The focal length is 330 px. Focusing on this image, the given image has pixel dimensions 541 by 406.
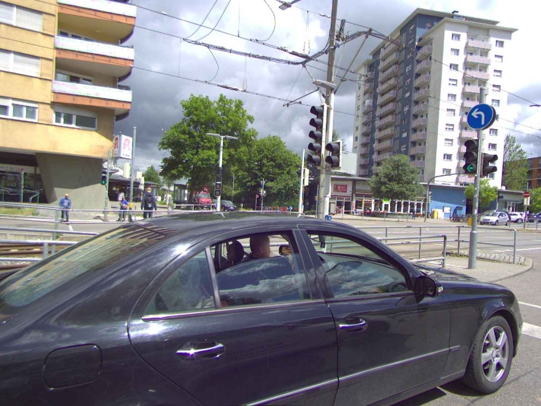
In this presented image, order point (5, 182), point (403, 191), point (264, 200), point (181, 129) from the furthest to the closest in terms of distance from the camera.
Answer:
point (264, 200) > point (403, 191) > point (181, 129) > point (5, 182)

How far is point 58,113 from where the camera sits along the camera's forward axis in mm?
21817

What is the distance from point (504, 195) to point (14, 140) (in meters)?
74.0

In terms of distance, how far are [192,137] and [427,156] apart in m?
52.4

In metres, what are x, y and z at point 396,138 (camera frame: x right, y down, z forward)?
(28.34, -13.95, 75.11)

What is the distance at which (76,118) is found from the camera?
2775cm

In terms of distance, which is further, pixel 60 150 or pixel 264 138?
pixel 264 138

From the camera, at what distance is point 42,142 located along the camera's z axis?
21.5 m

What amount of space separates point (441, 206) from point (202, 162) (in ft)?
142

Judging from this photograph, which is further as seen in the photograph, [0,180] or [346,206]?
[346,206]

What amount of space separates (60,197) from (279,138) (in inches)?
1945

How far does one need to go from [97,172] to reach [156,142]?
6928 mm

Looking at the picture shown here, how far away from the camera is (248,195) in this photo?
7227cm

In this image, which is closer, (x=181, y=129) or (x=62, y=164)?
(x=62, y=164)

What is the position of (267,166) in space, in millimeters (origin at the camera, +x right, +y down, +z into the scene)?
(-468, -6557, 62105)

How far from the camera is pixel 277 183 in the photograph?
5998cm

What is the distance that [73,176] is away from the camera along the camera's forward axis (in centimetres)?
2342

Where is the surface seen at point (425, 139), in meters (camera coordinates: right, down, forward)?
(31.03, -12.21, 66.82)

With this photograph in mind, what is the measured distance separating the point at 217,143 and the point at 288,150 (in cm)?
3652

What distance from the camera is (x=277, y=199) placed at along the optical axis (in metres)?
60.0

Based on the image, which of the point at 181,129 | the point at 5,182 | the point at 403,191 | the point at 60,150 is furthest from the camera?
the point at 403,191

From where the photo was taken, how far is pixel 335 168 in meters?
7.90

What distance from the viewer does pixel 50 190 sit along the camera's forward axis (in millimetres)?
22996
